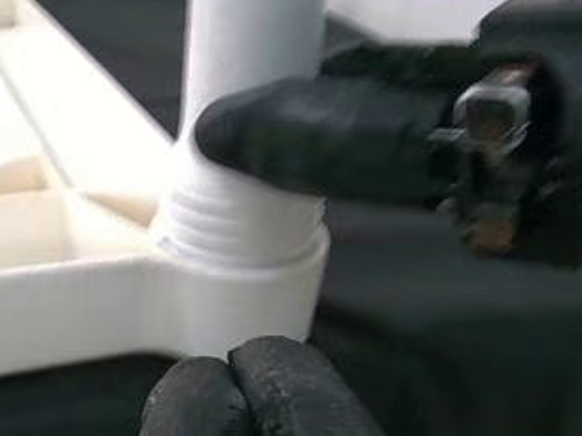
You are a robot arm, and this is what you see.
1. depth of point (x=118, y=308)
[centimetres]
From the viewpoint of this photo, point (x=118, y=308) is 23.5 cm away.
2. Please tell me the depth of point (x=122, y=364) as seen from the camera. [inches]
From the lens, point (x=122, y=364) is about 9.5 in away.
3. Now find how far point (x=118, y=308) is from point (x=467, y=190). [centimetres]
Taking depth into account, point (x=467, y=190) and point (x=118, y=308) are 11.1 cm apart.
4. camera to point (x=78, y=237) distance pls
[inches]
The estimated depth of point (x=78, y=237) from the camera is 10.0 in.
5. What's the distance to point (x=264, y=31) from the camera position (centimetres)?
The camera is separated from point (x=264, y=31) by 21.7 cm.
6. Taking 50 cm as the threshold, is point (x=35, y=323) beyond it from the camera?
no
